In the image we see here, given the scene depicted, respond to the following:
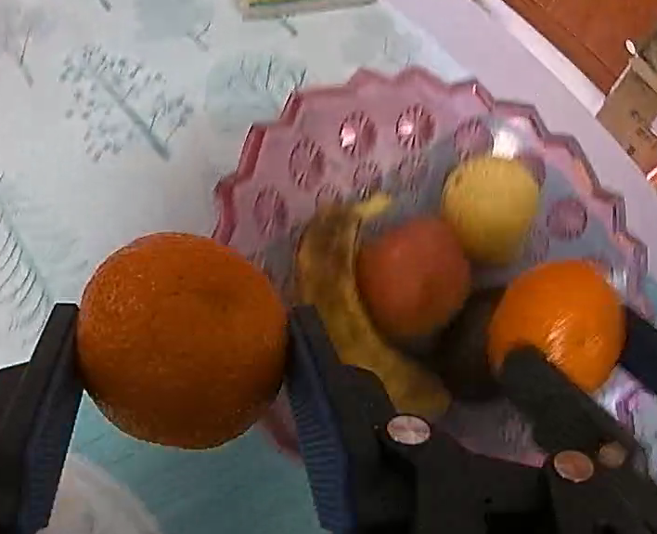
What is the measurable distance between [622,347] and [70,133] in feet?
1.166

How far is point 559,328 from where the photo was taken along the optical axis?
15.6 centimetres

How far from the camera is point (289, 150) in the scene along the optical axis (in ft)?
1.065

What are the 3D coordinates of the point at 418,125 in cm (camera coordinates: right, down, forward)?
(6.3, -9.1, 37.1)

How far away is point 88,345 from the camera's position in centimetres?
9.8

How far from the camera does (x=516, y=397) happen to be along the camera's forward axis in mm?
153

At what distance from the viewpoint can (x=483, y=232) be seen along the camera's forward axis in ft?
1.042

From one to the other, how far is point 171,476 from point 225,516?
36mm

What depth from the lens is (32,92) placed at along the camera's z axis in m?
0.365

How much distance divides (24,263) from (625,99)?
162.4 centimetres

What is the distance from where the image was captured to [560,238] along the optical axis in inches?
14.47

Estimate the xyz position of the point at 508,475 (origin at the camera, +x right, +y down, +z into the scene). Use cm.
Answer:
(3.0, 3.3, 8.3)

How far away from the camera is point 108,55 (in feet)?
1.303

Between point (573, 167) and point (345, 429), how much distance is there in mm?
336

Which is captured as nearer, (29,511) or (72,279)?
(29,511)

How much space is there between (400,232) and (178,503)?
0.607 feet

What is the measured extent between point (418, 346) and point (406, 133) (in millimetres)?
141

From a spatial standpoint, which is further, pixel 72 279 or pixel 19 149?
pixel 19 149

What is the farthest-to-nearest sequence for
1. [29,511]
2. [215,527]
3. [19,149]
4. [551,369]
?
[19,149] → [215,527] → [551,369] → [29,511]

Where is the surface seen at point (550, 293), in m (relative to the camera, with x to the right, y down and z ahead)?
(0.066, 0.009, 0.161)

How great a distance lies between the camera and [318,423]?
94mm

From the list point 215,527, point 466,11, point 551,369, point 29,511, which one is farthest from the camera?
point 466,11

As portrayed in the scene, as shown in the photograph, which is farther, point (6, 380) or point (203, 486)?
point (203, 486)
